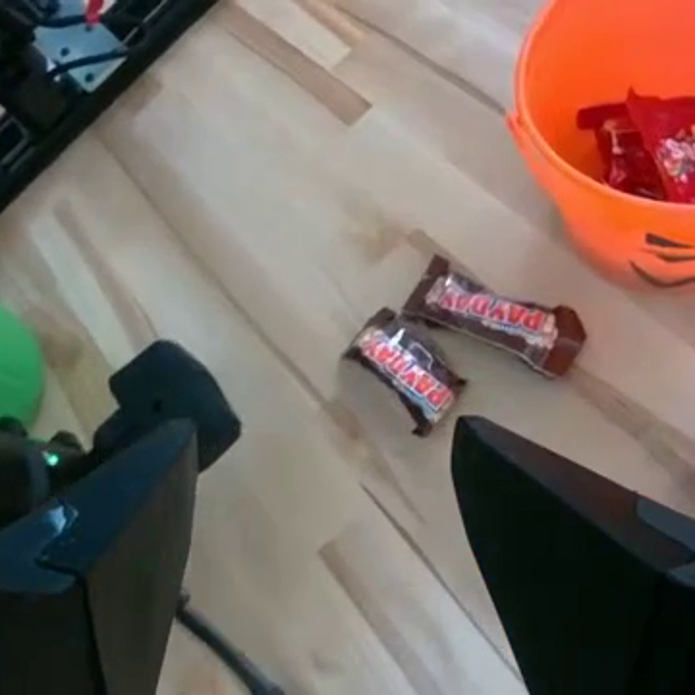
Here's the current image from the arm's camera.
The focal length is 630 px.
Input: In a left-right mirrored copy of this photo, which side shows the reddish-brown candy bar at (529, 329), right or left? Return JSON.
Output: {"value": "left"}
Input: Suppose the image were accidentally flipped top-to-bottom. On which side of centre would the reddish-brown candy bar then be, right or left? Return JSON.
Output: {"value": "right"}
